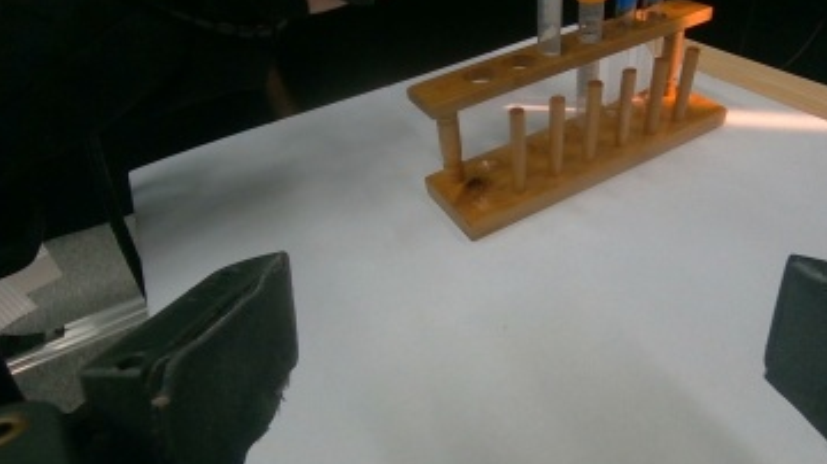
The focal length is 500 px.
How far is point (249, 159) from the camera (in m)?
0.436
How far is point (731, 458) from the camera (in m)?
0.210
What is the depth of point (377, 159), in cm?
41.3
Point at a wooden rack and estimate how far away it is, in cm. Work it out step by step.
Position in the image: (495, 187)
Endpoints: (443, 161), (691, 79)
Size in pixels = √((691 − 443)² + (161 − 79)²) = 261 px
True size ≈ 19.2 cm
Distance from the camera = focal length × true size / size in pixels = 500 × 19.2 / 261 = 36.8 cm
